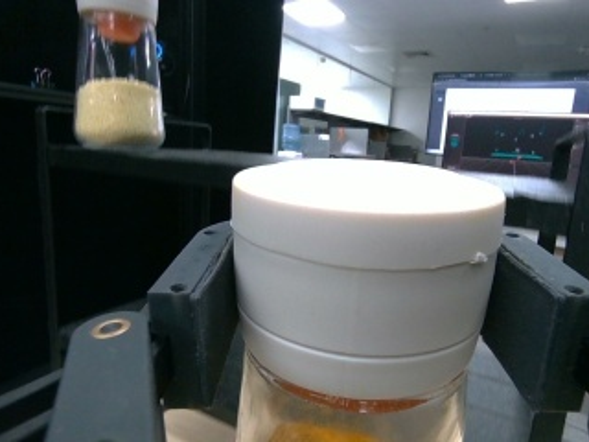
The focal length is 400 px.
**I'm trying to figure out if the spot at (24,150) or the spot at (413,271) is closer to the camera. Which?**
the spot at (413,271)

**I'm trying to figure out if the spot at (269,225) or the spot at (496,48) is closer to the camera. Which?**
the spot at (269,225)

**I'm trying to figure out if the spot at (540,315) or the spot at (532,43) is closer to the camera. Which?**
the spot at (540,315)

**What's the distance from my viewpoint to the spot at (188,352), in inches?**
2.9in

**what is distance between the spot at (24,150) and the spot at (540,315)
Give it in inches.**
46.4in

